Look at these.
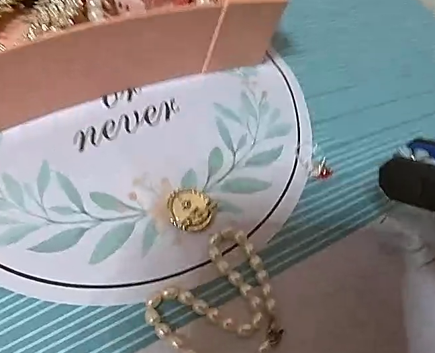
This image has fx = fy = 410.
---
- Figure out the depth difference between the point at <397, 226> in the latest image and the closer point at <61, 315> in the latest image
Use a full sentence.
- Along the depth axis, the point at <397, 226> in the latest image lies beyond the point at <61, 315> in the latest image by 2.3 in.
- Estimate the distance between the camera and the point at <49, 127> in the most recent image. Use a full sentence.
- The point at <49, 127> in the most recent image lies at roughly 7.0 in from the camera.
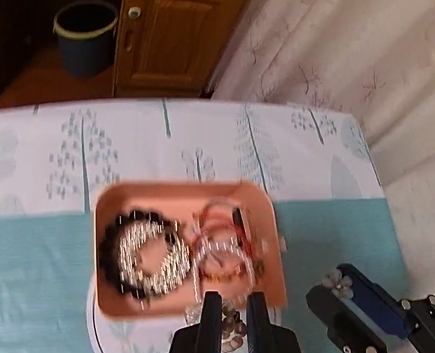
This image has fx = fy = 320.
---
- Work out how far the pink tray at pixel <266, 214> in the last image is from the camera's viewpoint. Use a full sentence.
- The camera sees the pink tray at pixel <266, 214> in the last image at a depth of 12.8 in.
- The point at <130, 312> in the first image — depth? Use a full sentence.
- The point at <130, 312> in the first image lies at roughly 5.7 in from the camera.
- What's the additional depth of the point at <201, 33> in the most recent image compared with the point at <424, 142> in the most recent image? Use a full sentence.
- Measured from the camera, the point at <201, 33> in the most recent image sits behind the point at <424, 142> in the most recent image by 20.2 in.
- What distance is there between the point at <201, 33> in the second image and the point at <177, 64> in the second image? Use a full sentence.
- The distance of the point at <201, 33> in the second image from the point at <177, 64> in the second image is about 6.2 in.
